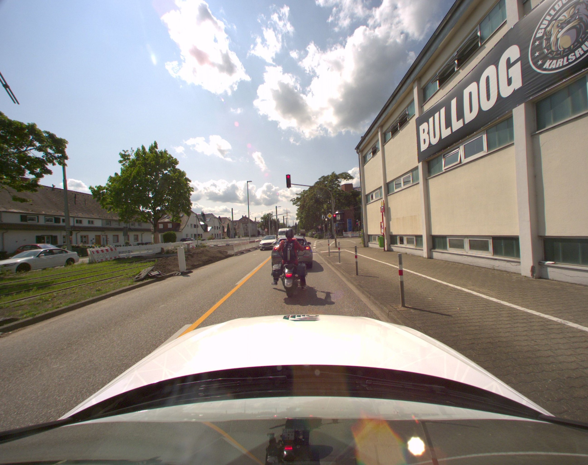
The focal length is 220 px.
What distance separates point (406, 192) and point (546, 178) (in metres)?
6.46

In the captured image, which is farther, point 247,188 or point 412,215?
point 247,188

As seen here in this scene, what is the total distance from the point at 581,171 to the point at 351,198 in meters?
44.6

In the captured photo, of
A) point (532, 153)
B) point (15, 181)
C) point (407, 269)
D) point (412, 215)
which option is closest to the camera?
point (532, 153)

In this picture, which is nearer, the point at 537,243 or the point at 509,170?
the point at 537,243

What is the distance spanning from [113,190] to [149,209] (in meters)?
5.32

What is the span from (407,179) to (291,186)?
9.28m

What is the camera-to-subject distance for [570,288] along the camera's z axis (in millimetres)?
4389

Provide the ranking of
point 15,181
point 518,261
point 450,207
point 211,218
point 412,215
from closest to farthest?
1. point 518,261
2. point 450,207
3. point 412,215
4. point 15,181
5. point 211,218

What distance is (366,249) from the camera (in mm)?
15963

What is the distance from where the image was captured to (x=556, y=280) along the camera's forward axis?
4.96 m

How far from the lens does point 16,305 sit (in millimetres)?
5690

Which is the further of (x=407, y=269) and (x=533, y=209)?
(x=407, y=269)

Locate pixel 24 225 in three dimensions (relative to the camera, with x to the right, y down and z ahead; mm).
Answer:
(-33693, -726, 27130)

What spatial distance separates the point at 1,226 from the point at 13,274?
23.0 metres

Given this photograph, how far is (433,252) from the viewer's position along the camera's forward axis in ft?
31.2

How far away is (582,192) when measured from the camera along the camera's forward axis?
4483 mm

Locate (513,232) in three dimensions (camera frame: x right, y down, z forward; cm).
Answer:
(583, 4, 594)

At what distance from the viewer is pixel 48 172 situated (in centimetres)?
1208

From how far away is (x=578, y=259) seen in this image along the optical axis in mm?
4650

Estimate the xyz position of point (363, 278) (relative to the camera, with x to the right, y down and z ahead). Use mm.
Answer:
(1989, 1401, 6676)

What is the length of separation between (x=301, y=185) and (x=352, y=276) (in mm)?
13988

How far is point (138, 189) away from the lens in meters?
21.1
